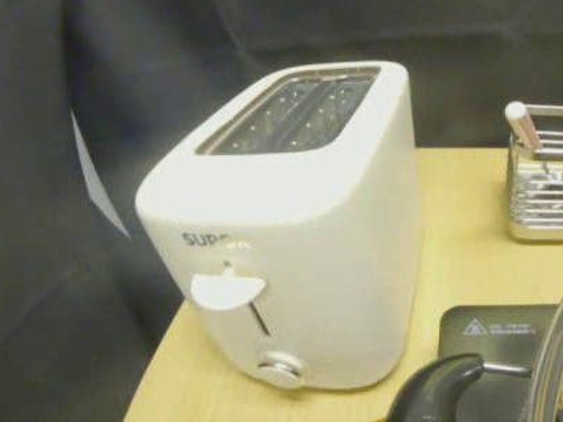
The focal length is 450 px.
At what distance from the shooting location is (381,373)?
10.37 inches

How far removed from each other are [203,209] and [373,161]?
89 millimetres

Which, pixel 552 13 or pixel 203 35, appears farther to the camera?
pixel 203 35

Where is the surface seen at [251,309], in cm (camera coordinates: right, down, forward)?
(-1.9, 5.7, 22.9)

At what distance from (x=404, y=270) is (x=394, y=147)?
97mm

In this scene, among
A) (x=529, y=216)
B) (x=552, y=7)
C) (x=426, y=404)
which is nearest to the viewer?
(x=426, y=404)

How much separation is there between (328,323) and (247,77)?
450 millimetres

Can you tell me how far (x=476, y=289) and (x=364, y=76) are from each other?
21.7 centimetres

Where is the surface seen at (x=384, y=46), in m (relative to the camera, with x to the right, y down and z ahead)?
(0.111, -0.229, 0.495)

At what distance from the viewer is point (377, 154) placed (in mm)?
229

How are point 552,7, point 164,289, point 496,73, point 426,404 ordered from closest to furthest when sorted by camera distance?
point 426,404, point 552,7, point 496,73, point 164,289

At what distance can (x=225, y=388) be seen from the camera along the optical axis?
304mm

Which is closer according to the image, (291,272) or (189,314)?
(291,272)

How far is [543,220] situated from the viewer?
1.115 ft

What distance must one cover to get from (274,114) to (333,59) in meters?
0.283

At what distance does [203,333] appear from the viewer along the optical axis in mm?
355

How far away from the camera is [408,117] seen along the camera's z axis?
32.4 cm

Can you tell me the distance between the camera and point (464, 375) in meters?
0.130

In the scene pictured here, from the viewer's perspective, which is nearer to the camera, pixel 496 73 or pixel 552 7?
pixel 552 7

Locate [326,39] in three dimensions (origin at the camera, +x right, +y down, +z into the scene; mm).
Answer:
(40, -240, 515)

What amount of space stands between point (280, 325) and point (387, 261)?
0.076m

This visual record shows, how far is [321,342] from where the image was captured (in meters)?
0.237

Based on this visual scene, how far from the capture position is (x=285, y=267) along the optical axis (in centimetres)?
20.4
